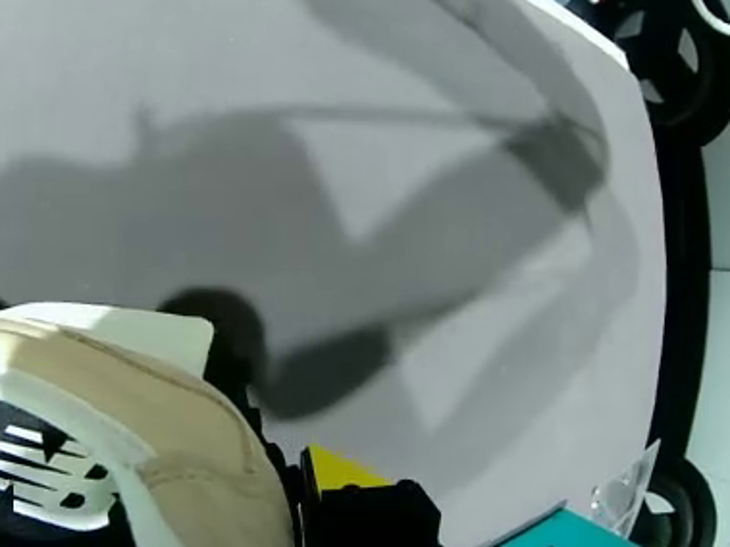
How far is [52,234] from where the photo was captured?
18.4cm

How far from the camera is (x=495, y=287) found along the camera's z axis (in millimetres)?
335

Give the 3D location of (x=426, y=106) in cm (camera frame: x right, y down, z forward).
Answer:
(5.3, -13.2, 30.5)

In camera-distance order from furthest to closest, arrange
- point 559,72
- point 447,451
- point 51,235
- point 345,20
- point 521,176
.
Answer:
point 559,72 → point 521,176 → point 447,451 → point 345,20 → point 51,235

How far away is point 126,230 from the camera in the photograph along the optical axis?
206 mm

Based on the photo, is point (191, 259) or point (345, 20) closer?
point (191, 259)

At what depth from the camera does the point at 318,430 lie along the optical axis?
0.260m

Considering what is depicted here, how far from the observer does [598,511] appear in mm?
476

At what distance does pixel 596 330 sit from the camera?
1.384ft

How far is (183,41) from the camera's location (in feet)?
0.721

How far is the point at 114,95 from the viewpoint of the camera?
0.657 feet

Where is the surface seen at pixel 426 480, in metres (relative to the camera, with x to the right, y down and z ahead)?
(0.057, 0.169, 0.305)

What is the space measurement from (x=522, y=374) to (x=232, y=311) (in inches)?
10.60

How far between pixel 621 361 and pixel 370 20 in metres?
0.492

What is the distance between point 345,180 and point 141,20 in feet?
0.600

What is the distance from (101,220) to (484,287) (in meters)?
0.285

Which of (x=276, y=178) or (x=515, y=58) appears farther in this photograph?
(x=515, y=58)
